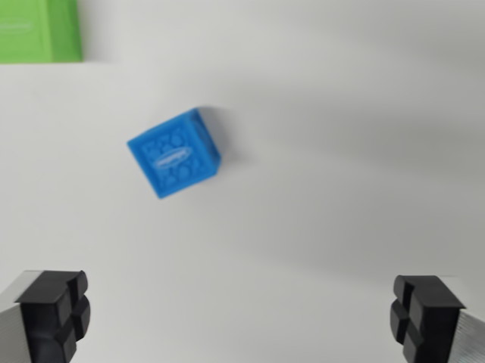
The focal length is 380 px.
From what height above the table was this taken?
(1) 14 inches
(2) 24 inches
1
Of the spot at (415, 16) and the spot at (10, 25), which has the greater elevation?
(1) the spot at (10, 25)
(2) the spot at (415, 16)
1
